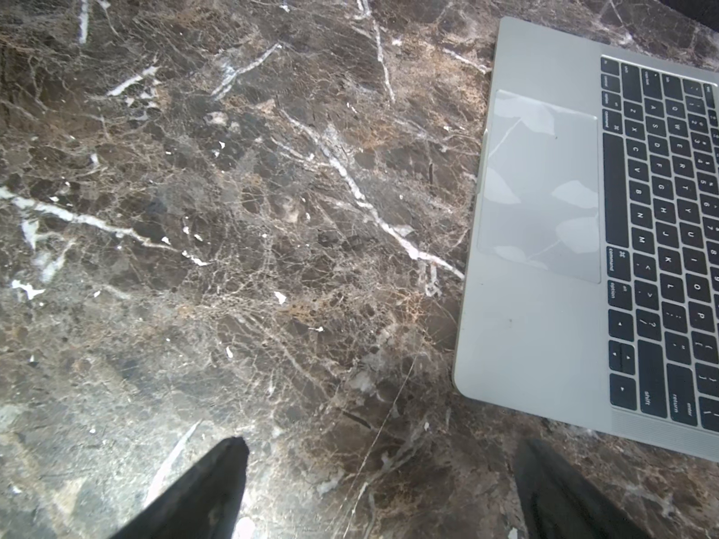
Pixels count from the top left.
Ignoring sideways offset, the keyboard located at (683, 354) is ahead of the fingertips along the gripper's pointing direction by 8.9 centimeters.
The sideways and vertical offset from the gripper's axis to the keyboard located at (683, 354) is 19.1 centimeters right and 3.8 centimeters down.
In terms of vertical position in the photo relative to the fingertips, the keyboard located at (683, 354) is further up.
